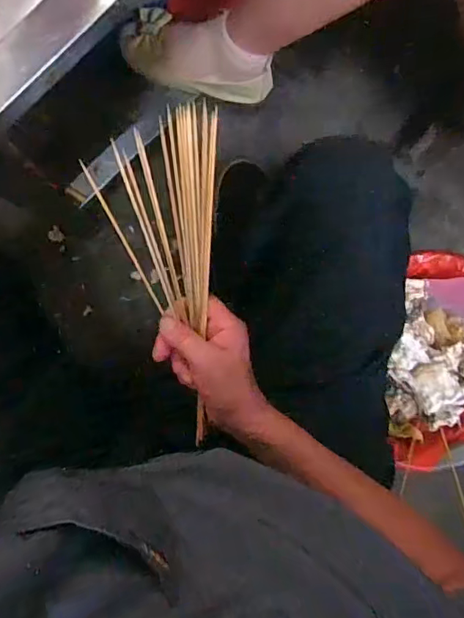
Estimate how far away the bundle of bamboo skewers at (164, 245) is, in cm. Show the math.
Endpoints: (203, 100), (195, 331)
Real size: about 19.5 cm
Size in pixels = sqrt((203 - 195)^2 + (331 - 100)^2) = 231 px
Focal length: about 480 px
Depth = focal length * real size / size in pixels = 480 * 19.5 / 231 = 40.5 cm
